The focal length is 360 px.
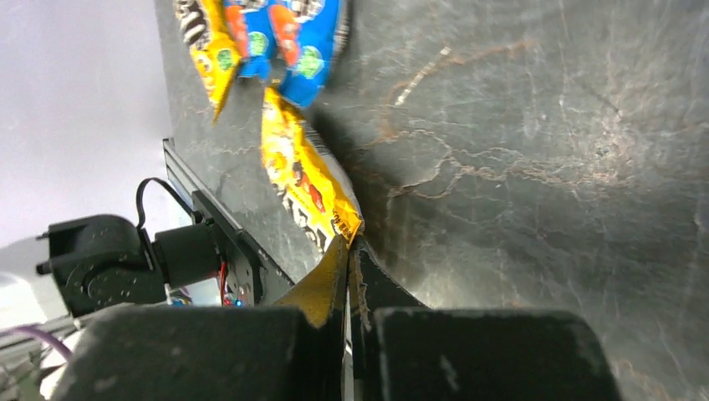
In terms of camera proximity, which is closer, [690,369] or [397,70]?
[690,369]

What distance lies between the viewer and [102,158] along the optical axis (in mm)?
572

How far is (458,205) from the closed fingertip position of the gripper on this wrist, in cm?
4.6

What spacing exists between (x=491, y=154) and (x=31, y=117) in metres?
0.64

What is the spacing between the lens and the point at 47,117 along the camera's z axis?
0.51m

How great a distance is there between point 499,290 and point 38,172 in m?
0.66

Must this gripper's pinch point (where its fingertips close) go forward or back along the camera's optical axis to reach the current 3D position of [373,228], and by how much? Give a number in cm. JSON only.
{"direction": "forward", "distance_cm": 3.1}

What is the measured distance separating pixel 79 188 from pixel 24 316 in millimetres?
347

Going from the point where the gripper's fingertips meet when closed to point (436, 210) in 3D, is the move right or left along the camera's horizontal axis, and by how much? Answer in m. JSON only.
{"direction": "right", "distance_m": 0.035}

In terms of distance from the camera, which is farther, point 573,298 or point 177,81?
point 177,81

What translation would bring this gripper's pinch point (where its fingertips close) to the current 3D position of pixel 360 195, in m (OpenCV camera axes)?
(0.006, -0.020, 0.034)

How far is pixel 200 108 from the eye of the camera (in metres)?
0.39

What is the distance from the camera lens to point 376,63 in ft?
0.51

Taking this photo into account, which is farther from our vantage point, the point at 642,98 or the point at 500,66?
the point at 500,66

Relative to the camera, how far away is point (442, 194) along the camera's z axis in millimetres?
140

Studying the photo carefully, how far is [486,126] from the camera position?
4.70 inches

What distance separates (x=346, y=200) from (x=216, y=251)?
26.9 centimetres

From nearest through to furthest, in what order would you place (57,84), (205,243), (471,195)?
1. (471,195)
2. (205,243)
3. (57,84)

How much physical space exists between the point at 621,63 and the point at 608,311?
66 millimetres

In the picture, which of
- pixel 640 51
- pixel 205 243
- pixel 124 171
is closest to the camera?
pixel 640 51

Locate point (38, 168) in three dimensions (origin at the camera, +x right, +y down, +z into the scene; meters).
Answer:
(-0.464, -0.049, 0.527)

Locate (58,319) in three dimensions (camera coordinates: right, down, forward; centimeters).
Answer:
(-24.8, 9.9, 30.2)

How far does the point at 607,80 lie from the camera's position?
90mm

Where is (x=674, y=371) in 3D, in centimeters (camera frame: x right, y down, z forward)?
(8.1, 4.3, 9.0)

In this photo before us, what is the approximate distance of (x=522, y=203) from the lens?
0.12 meters

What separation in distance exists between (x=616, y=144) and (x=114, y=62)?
0.64m

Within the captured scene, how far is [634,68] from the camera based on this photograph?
0.278 feet
